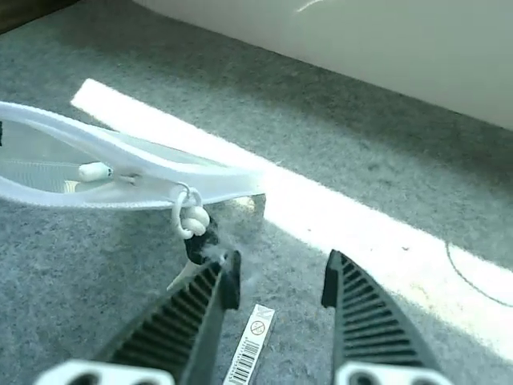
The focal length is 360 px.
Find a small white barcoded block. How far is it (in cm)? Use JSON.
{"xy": [250, 353], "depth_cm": 25.2}
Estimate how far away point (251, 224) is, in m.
0.321
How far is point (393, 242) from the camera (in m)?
0.309
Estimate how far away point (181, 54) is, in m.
0.508
